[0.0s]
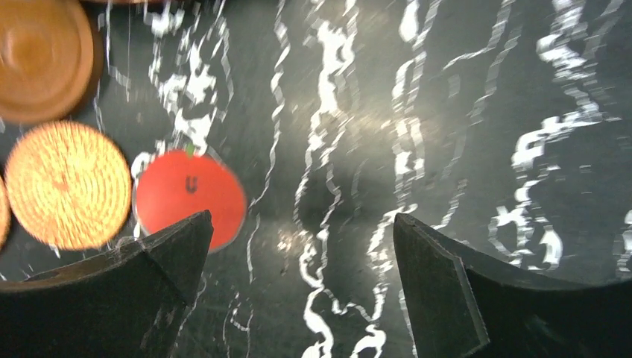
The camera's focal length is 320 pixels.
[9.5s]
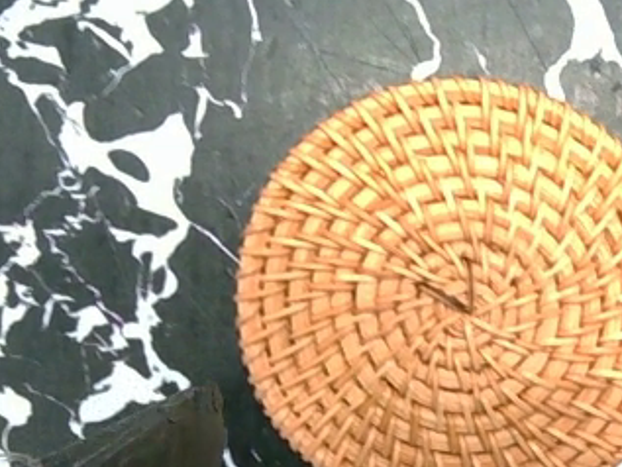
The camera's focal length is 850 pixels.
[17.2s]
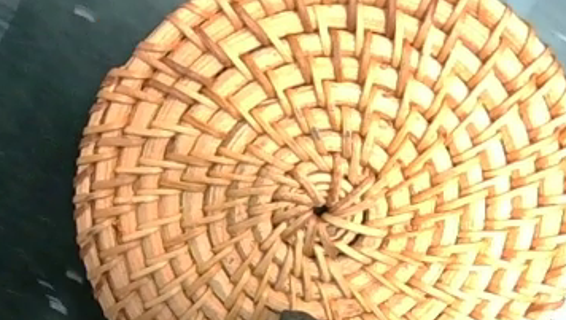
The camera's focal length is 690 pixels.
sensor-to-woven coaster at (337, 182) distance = 14.8 centimeters
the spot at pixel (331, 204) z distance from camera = 14.8 centimeters
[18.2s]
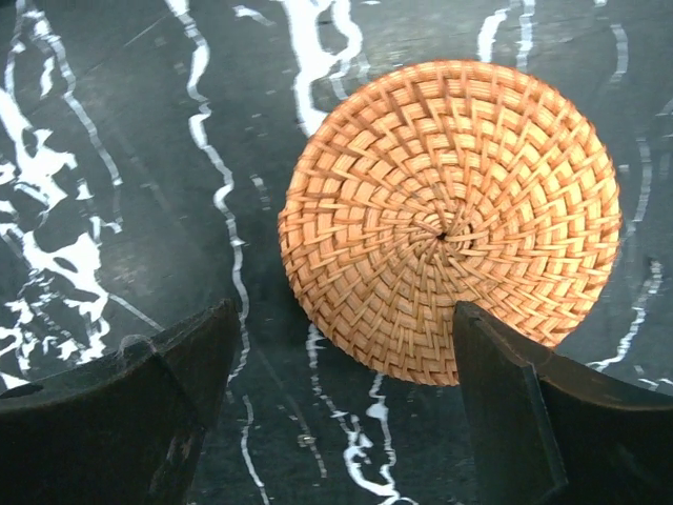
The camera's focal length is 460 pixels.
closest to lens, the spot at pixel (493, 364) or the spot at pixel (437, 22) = the spot at pixel (493, 364)
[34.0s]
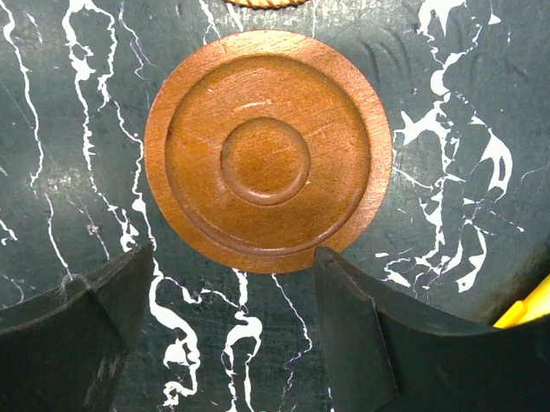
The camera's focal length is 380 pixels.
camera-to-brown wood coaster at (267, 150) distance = 16.9 centimeters
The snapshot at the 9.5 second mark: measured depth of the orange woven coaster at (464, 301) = 17.9 centimeters
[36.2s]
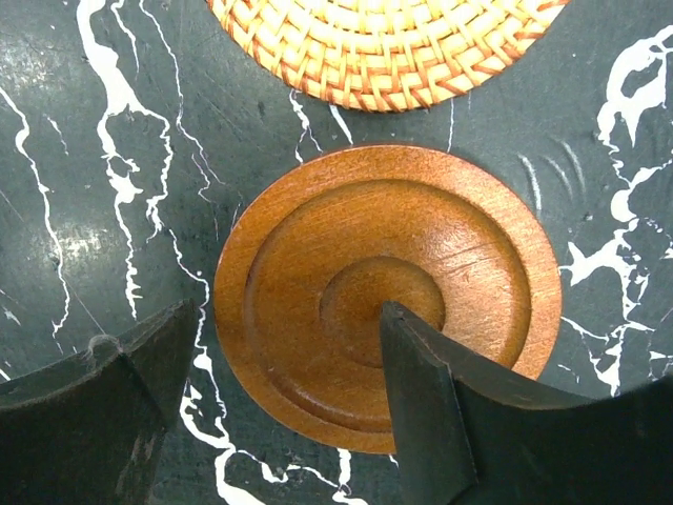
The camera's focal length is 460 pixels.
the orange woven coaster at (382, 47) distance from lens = 12.3 centimeters
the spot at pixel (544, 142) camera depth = 13.7 centimeters
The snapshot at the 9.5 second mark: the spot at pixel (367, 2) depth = 19.0 centimeters
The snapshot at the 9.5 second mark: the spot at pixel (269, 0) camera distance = 19.2 centimeters
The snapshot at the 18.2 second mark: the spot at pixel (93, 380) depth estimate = 8.4 centimeters
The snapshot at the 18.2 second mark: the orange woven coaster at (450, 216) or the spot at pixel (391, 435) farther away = the spot at pixel (391, 435)
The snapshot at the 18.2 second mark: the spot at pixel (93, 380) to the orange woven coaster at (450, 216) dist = 10.4 centimeters
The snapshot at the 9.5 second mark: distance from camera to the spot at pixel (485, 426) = 17.9 centimeters
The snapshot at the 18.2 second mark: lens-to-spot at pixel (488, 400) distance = 10.7 centimeters
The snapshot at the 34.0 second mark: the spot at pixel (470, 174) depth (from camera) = 17.4 centimeters
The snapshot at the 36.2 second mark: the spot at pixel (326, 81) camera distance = 12.7 centimeters
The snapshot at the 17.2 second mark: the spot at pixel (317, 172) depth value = 14.7 centimeters
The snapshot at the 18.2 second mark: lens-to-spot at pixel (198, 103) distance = 14.7 centimeters
